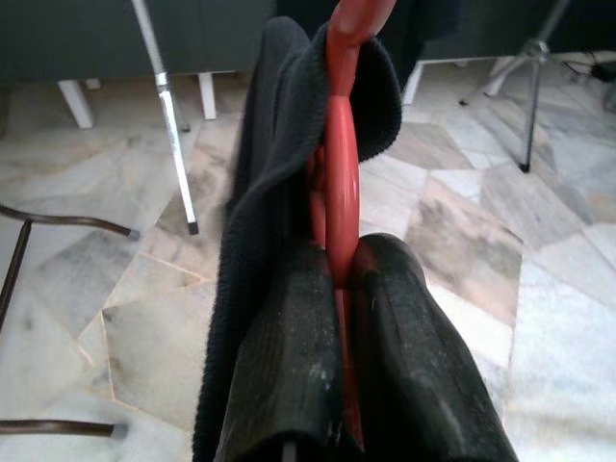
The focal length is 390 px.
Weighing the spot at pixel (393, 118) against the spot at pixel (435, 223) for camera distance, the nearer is the spot at pixel (393, 118).
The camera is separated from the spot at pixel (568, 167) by 51.9in.
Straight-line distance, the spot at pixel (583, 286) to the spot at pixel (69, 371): 48.2in.
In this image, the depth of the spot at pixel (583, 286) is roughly 39.6in.
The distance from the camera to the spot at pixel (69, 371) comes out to 30.9in.
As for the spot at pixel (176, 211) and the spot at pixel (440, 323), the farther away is the spot at pixel (176, 211).
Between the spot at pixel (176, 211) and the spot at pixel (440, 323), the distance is 42.5in.
